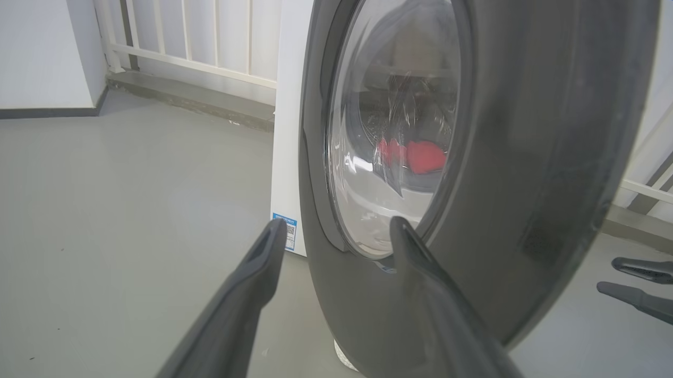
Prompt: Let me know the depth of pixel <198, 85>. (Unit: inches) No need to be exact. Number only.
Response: 50

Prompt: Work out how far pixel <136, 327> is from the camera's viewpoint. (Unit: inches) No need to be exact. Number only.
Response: 20

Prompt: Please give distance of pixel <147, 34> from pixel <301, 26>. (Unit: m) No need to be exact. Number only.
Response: 1.17

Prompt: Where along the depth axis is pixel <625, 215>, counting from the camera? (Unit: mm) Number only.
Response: 1065

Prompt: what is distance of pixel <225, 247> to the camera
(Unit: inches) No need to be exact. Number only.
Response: 28

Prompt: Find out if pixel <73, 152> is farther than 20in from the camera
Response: yep

